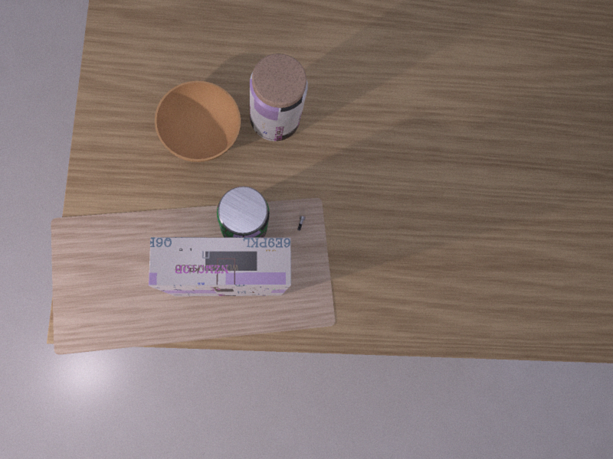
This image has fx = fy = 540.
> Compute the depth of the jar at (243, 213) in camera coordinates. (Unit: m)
Somewhere near 0.74 meters.
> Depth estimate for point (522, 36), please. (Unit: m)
Approximately 0.97 meters.
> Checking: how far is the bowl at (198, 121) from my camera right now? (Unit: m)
It's roughly 0.88 meters from the lens.
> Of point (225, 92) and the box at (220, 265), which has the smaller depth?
The box at (220, 265) is closer.
